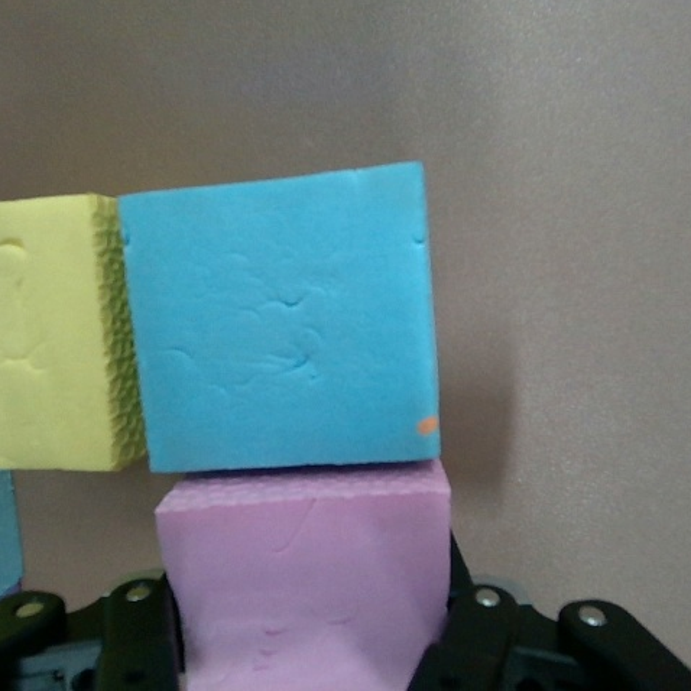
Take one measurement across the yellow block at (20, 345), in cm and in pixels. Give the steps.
True size: about 5.7 cm
Edge pixels: (20, 201), (20, 469)
Size in pixels = 469 - 201 = 268 px
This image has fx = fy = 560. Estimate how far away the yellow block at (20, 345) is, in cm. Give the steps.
Depth = focal length * true size / size in pixels = 560 * 5.7 / 268 = 11.9 cm
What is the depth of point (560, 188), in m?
0.156
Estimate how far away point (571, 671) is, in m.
0.101
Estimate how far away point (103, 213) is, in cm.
11.6
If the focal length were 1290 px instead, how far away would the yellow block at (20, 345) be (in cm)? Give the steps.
Depth = focal length * true size / size in pixels = 1290 * 5.7 / 268 = 27.4 cm
